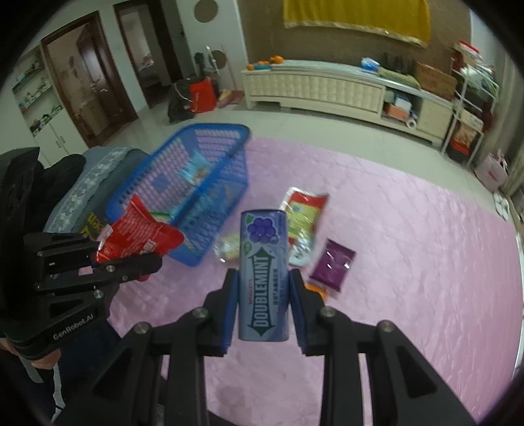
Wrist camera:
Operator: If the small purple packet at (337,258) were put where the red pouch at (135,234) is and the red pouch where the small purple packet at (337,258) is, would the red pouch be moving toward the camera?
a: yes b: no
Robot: b: no
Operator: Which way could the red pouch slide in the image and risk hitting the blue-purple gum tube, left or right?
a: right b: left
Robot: a: right
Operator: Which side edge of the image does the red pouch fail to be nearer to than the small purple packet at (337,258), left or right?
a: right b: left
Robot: a: right
